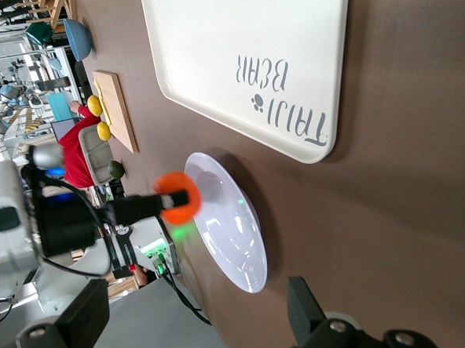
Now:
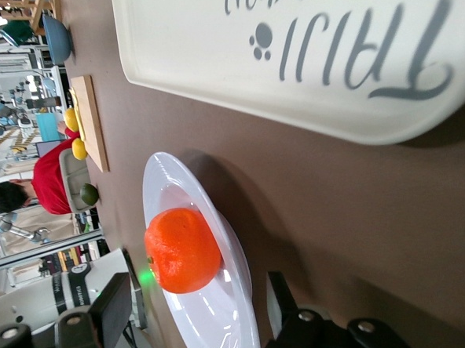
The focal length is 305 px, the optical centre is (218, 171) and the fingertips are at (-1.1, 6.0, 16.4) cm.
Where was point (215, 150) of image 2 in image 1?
[234, 151]
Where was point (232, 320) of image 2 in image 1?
[250, 246]
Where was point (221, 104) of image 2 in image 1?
[237, 131]
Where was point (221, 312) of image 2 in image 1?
[242, 244]
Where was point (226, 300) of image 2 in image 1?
[245, 236]
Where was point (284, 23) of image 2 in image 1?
[268, 98]
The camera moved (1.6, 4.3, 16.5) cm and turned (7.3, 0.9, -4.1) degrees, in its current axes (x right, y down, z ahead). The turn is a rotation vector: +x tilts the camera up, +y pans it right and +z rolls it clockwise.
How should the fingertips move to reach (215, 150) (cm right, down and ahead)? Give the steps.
In image 1: (234, 151)
Lens distortion: small
Corrected for the turn = (234, 151) rotated by (-7.3, -0.9, 4.1) degrees = (229, 191)
Disparity in y = 191 - 150 = 41 px
Pixels from centre = 191 - 171 = 20 px
Depth = (focal length * move down - pixels from centre * move ahead) / disparity = (305 * 4.3 - 20 * 16.5) / 41 = (1311.5 - 330) / 41 = 981.5 / 41 = 23.9 cm
Right of the camera = (x - centre x) * depth / focal length = (215 - 218) * 23.9 / 305 = -0.2 cm
Down from the camera = (y - centre y) * depth / focal length = (150 - 171) * 23.9 / 305 = -1.6 cm
Offset = (right, down, depth) - fingertips = (-0.2, -1.6, 23.9) - (-1.1, 6.0, 16.4) = (0.9, -7.6, 7.5) cm
Would closing now pinch that exact spot? no
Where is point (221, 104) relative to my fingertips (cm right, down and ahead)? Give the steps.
In image 1: (237, 131)
Lens distortion: small
Corrected for the turn = (237, 131) rotated by (-7.3, -0.9, 4.1) degrees = (233, 171)
Disparity in y = 171 - 104 = 67 px
Pixels from centre = 171 - 171 = 0 px
Depth = (focal length * move down - pixels from centre * move ahead) / disparity = (305 * 4.3 - 0 * 16.5) / 67 = (1311.5 - 0) / 67 = 1311.5 / 67 = 19.6 cm
Right of the camera = (x - centre x) * depth / focal length = (221 - 218) * 19.6 / 305 = 0.2 cm
Down from the camera = (y - centre y) * depth / focal length = (104 - 171) * 19.6 / 305 = -4.3 cm
Offset = (right, down, depth) - fingertips = (0.2, -4.3, 19.6) - (-1.1, 6.0, 16.4) = (1.3, -10.3, 3.2) cm
Would closing now pinch that exact spot? no
